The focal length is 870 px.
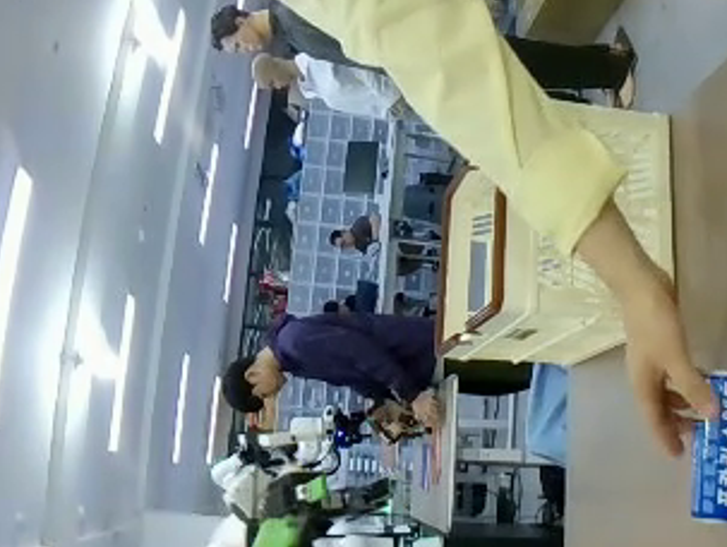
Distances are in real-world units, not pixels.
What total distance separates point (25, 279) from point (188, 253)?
2.137 meters

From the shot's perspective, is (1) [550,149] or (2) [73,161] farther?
(2) [73,161]

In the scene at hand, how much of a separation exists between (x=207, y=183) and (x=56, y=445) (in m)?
2.296

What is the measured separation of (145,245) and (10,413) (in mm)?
1843

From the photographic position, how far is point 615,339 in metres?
1.015

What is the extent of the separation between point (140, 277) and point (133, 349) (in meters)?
0.414

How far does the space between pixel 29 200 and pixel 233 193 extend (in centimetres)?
245.1

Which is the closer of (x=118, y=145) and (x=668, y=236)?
(x=668, y=236)

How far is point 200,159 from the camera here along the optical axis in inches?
217.86

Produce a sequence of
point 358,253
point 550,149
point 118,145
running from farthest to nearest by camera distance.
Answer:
1. point 358,253
2. point 118,145
3. point 550,149

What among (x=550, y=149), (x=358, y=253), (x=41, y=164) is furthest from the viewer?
(x=358, y=253)

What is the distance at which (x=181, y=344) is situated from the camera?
5449 millimetres

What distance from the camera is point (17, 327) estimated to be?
10.855 ft

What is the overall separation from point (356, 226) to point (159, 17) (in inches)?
70.75

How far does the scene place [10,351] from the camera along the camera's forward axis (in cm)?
326.6

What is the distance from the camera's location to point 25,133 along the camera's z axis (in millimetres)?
3227

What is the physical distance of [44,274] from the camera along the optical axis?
3.612m

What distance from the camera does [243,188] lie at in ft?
18.968

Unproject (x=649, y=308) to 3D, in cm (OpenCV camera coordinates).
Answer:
(23.2, 2.9, 68.6)

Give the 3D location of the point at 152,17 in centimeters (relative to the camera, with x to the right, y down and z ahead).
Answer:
(-119.8, -140.8, 464.3)

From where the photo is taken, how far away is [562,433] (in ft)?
5.207

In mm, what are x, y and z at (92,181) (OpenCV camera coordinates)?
(-1330, -442, 4119)

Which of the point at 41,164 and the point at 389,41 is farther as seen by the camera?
the point at 41,164
